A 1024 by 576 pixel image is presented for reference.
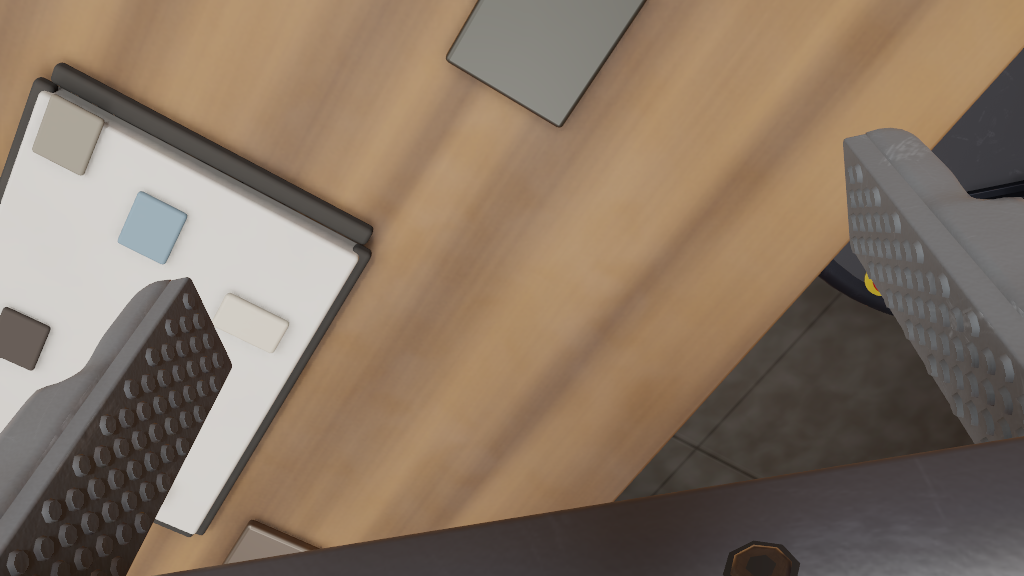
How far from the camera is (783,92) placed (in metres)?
0.335

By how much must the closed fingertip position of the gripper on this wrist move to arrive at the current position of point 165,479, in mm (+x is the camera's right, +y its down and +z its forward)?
(-53, 34, -18)

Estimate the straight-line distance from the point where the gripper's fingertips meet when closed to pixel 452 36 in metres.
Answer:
0.193

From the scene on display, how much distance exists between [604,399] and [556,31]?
0.547ft

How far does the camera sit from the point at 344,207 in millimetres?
363

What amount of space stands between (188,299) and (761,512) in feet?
0.386

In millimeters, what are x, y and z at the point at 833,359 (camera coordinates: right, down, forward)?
(476, 106, 1352)

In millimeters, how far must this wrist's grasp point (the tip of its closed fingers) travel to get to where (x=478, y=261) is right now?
219

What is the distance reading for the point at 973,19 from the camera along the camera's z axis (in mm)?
320

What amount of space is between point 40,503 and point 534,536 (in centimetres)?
7.5

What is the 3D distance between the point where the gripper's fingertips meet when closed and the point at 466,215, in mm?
210

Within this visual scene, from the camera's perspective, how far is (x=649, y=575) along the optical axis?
0.201 ft

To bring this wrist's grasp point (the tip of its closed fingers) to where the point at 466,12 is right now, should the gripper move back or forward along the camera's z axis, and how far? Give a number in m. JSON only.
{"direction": "forward", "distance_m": 0.168}

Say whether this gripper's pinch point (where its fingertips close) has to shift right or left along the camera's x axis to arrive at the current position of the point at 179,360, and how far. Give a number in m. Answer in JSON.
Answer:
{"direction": "left", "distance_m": 0.055}

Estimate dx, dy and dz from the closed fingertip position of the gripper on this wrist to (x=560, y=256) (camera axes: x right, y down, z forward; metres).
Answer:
(0.020, -0.008, 0.216)

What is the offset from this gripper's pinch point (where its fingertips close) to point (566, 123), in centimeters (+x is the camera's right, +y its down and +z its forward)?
(2.0, -5.7, 18.7)

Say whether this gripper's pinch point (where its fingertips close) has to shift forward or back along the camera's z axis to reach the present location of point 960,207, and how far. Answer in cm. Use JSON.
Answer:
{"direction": "back", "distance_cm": 4.1}

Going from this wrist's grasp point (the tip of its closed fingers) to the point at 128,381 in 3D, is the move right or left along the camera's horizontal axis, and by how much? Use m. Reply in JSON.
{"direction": "left", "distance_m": 0.056}

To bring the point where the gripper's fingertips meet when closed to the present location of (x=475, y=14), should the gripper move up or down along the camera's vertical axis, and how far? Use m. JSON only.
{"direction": "up", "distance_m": 0.091}

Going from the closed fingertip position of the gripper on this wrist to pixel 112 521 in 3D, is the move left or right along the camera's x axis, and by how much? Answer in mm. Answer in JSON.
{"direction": "left", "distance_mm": 54}
